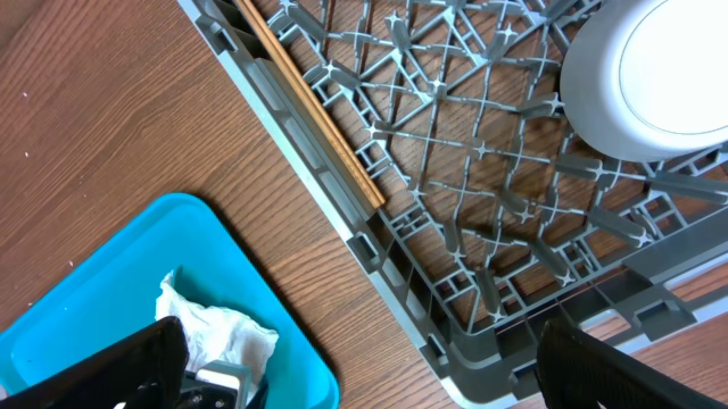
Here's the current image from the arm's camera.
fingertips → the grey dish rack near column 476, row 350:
26.2 cm
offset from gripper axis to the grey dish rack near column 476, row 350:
right by 9.9 cm / down by 17.7 cm
